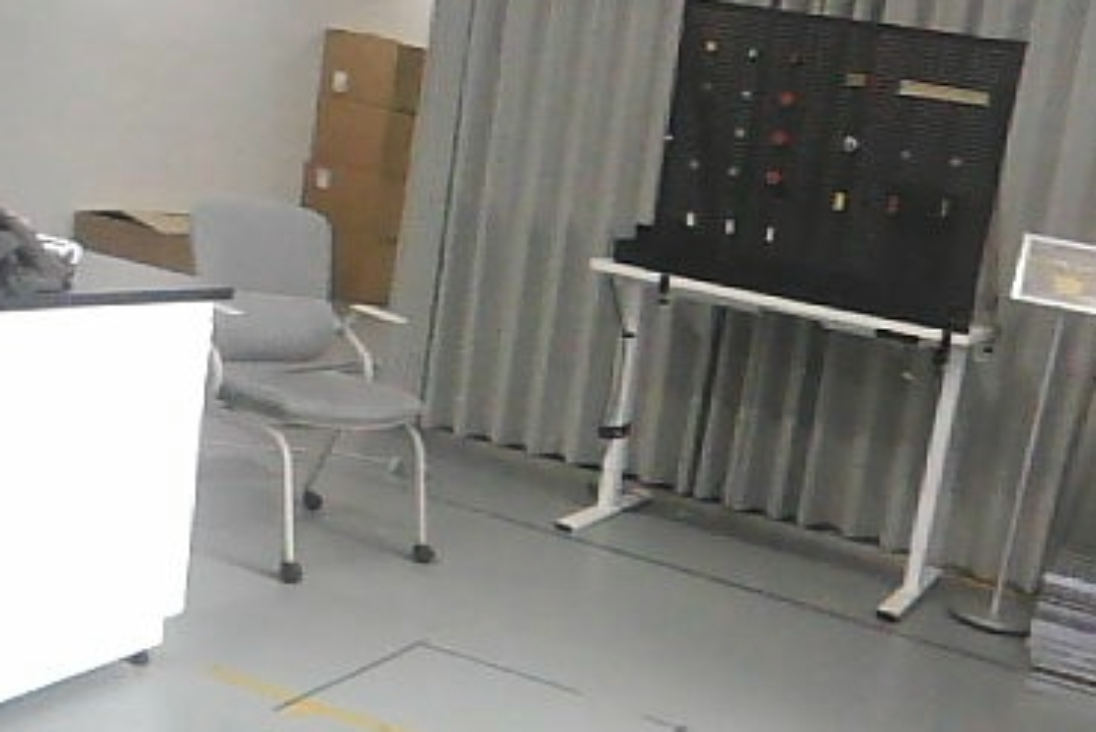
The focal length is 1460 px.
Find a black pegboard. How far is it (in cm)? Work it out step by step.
Pixel: (836, 143)
Endpoints: (670, 120), (995, 189)
Size in pixels = √((995 - 670)² + (189 - 120)²) = 332 px
Real size ≈ 92.8 cm
Distance from the camera = focal length × real size / size in pixels = 1460 × 92.8 / 332 = 408.1 cm
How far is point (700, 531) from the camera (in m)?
4.616
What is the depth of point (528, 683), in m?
3.110
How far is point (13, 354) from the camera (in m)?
2.382
